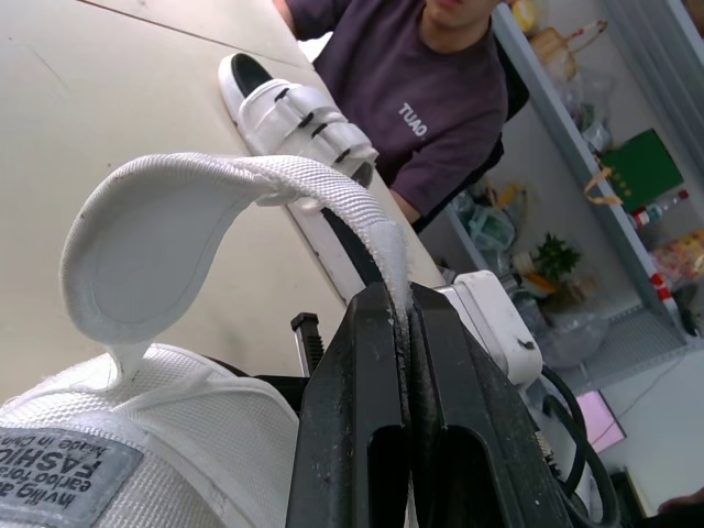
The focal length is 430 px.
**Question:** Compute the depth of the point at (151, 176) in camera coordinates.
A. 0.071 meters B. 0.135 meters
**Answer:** A

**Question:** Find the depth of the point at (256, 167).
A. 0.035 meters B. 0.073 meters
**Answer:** B

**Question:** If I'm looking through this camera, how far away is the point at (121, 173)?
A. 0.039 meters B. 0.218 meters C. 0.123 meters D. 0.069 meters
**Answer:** D

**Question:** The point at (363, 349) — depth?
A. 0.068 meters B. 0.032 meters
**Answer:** A

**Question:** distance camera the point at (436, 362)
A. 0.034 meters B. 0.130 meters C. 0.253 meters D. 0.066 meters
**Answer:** D

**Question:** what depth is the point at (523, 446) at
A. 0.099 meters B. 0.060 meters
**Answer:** B

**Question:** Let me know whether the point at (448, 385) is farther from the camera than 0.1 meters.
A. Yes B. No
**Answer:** B

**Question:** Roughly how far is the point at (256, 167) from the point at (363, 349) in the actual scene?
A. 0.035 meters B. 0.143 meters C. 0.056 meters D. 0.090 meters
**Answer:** A

